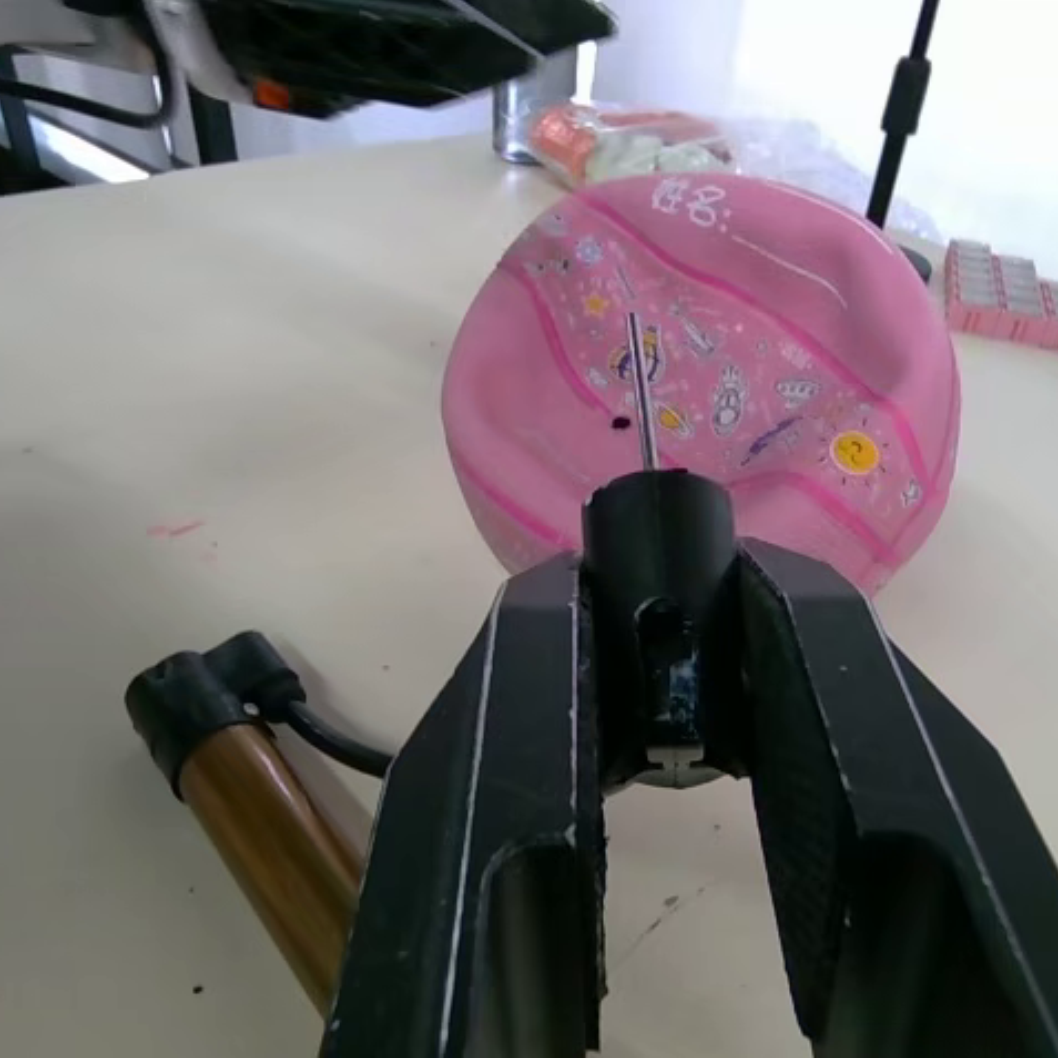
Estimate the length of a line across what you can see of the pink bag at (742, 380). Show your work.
True span ~ 15.7 cm
Edge pixels: (450, 363), (959, 394)
Span in pixels = sqrt((959 - 450)**2 + (394 - 363)**2) = 510 px
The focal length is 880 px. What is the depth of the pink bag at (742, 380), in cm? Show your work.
Depth = focal length * true span / span in pixels = 880 * 15.7 / 510 = 27.1 cm
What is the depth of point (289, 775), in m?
0.24
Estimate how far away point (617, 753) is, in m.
0.09
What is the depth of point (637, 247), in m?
0.29
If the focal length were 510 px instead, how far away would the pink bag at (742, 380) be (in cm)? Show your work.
Depth = focal length * true span / span in pixels = 510 * 15.7 / 510 = 15.7 cm
